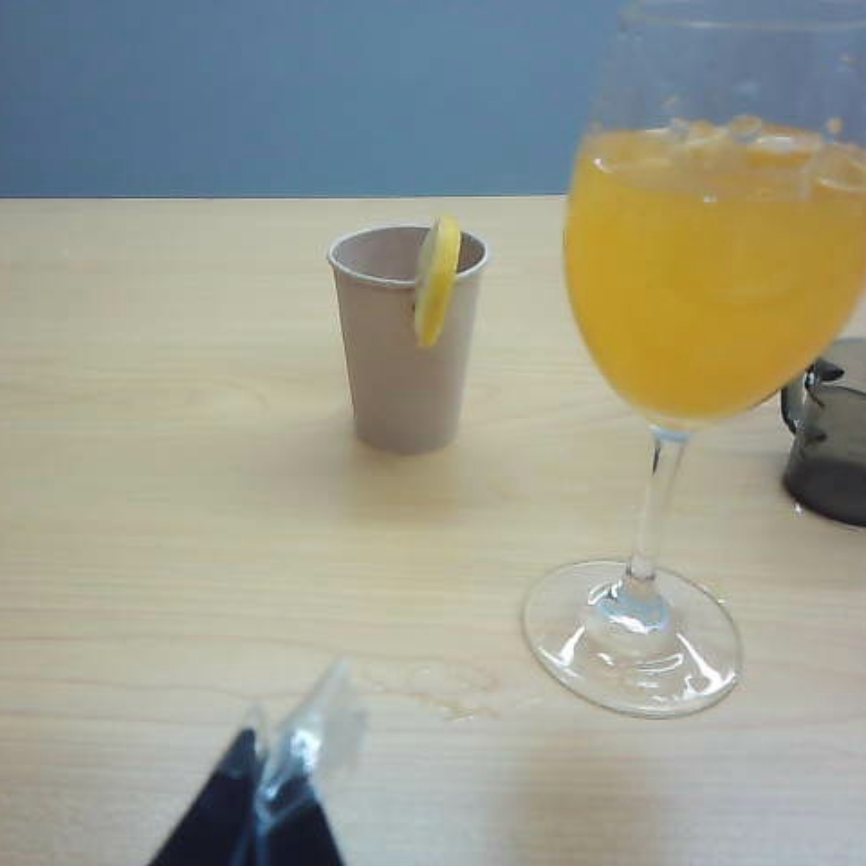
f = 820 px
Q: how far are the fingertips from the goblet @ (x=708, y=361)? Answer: 15.6cm
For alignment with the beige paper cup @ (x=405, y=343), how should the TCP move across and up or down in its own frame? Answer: right by 3.3cm and down by 5.8cm
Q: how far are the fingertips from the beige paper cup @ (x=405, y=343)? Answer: 27.3cm
